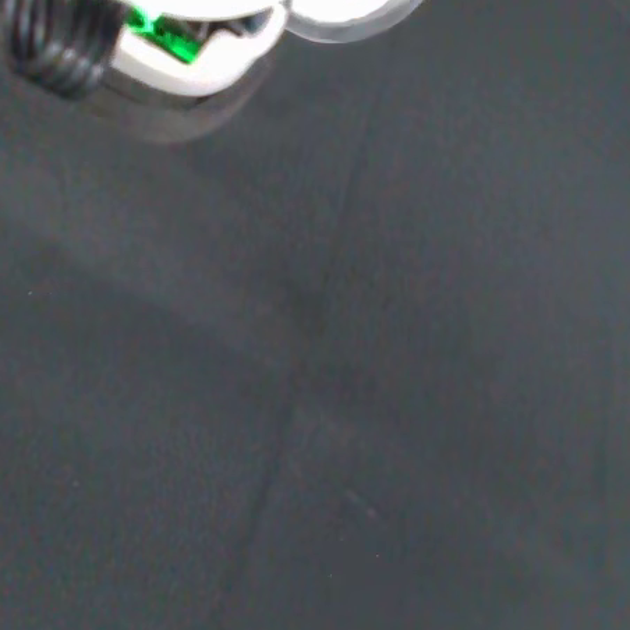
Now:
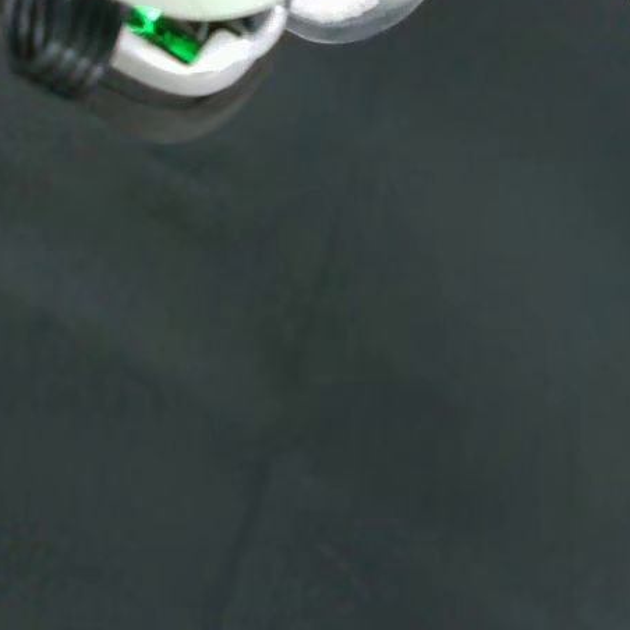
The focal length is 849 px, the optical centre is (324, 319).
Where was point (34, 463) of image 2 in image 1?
[39, 408]
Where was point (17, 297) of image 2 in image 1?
[21, 229]
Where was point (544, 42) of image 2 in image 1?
out of view
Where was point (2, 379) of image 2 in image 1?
[4, 317]
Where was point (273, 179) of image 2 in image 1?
[294, 115]
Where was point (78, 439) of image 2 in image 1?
[87, 384]
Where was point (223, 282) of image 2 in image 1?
[241, 223]
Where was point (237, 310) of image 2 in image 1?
[255, 253]
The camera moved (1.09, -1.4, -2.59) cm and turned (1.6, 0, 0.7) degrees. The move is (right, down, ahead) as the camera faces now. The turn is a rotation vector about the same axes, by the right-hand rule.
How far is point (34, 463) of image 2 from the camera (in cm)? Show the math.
Same point in image 1: (39, 408)
Lens distortion: small
Without the rotation = (39, 408) rotated by (-1.6, 0, -0.7) degrees = (39, 436)
Parallax in y = 436 − 463 = -27 px
Pixels from centre = 436 − 319 = 117 px
Depth = (focal length × move down − pixels from centre × move ahead) ÷ parallax = (849 × (-1.4) − 117 × (-2.59)) ÷ (-27) = (-1188.6 − (-303.03)) ÷ (-27) = -885.57 ÷ (-27) = 32.8 cm
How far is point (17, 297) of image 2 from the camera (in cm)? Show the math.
Same point in image 1: (21, 229)
Lens distortion: small
Without the rotation = (21, 229) rotated by (-1.6, 0, -0.7) degrees = (21, 257)
Parallax in y = 257 − 297 = -40 px
Pixels from centre = 257 − 319 = -62 px
Depth = (focal length × move down − pixels from centre × move ahead) ÷ parallax = (849 × (-1.4) − (-62) × (-2.59)) ÷ (-40) = (-1188.6 − 160.58) ÷ (-40) = -1349.18 ÷ (-40) = 33.7 cm
